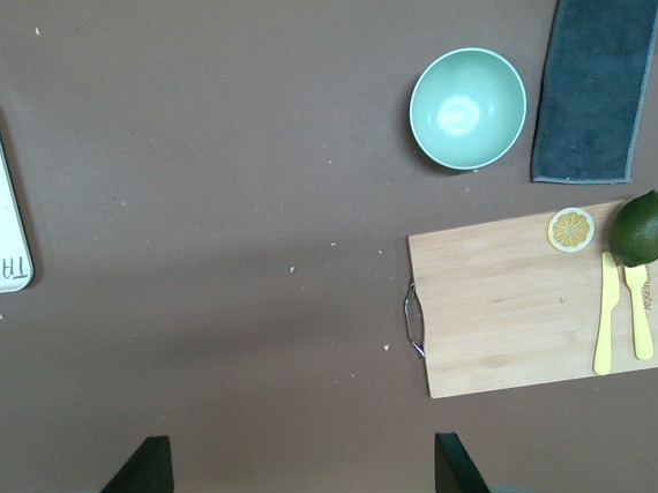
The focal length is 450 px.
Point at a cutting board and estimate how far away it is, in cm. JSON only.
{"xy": [511, 303], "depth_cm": 60.2}
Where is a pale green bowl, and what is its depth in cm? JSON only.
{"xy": [468, 101], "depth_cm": 55.1}
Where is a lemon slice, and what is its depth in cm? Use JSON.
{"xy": [570, 230], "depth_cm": 57.4}
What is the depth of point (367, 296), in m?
0.622
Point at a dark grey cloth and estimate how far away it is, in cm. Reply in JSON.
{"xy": [602, 43], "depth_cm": 53.5}
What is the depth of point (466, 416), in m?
0.652
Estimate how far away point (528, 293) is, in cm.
59.8
